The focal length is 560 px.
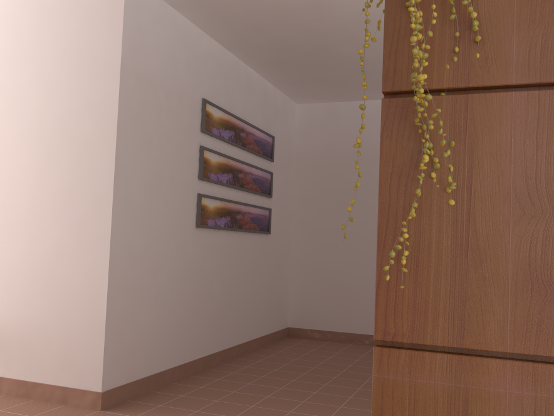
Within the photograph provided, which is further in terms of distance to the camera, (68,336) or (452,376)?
(68,336)

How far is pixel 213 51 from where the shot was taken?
426 centimetres

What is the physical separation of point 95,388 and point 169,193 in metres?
1.29

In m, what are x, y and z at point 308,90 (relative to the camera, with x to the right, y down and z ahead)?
(0.31, -1.16, 5.51)

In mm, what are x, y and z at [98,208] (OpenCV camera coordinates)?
(-1018, 4, 3209)

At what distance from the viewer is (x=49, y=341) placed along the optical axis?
128 inches

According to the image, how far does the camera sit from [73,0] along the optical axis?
3396 mm

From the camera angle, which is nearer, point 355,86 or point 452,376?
point 452,376

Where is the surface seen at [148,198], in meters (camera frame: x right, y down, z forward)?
(-0.80, -0.06, 3.50)

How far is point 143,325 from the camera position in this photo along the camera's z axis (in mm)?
3461

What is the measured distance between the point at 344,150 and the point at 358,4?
239 centimetres

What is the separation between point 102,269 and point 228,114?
182 cm

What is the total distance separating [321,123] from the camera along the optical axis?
593 cm

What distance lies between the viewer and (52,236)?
130 inches

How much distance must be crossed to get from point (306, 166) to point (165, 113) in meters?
2.52

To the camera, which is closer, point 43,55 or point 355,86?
point 43,55

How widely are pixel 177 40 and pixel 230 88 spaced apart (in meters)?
0.81

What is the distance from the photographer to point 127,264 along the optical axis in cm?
331

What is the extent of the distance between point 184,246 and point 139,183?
2.22 feet

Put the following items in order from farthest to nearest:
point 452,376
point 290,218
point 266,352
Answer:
point 290,218
point 266,352
point 452,376

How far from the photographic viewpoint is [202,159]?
13.5 ft

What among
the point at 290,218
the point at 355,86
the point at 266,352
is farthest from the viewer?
the point at 290,218

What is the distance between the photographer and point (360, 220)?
18.7 ft
